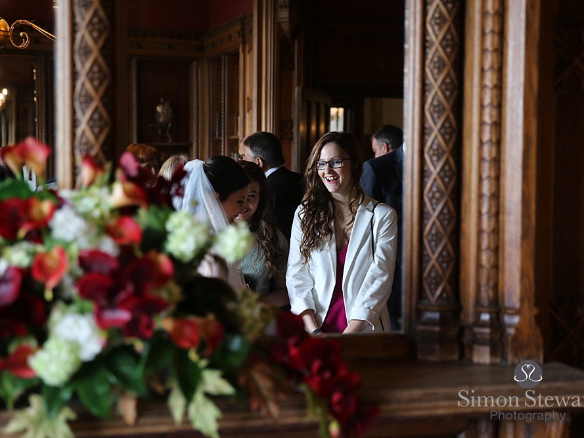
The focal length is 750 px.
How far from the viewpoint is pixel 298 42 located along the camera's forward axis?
20.8 ft

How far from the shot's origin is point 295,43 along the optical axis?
6318mm

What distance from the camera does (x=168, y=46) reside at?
7829 mm

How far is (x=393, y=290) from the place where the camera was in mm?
3533

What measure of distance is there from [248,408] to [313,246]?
4.79ft

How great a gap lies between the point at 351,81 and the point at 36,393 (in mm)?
5586

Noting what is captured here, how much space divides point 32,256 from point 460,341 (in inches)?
42.1

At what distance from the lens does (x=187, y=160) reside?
4400mm

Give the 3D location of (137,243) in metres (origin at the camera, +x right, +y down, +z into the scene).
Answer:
(-0.28, 0.04, 1.34)

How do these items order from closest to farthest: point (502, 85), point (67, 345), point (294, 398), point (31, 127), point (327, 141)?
point (67, 345) → point (294, 398) → point (502, 85) → point (327, 141) → point (31, 127)

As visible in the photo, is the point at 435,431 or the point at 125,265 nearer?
the point at 125,265

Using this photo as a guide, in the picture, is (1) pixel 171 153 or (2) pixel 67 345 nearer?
(2) pixel 67 345

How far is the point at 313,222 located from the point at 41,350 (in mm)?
1751

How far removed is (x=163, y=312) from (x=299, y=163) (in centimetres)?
497

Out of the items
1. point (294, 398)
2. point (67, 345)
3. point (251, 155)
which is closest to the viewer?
point (67, 345)

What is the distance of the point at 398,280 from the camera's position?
369 centimetres

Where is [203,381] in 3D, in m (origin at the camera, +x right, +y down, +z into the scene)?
(-0.16, 0.30, 1.35)

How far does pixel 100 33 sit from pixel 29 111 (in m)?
6.02

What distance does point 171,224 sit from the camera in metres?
1.35

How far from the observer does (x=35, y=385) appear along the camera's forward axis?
52.9 inches

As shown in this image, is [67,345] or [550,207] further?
[550,207]

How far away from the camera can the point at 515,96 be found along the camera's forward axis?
5.80 ft

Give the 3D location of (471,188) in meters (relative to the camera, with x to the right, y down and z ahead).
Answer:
(0.44, -0.07, 1.82)
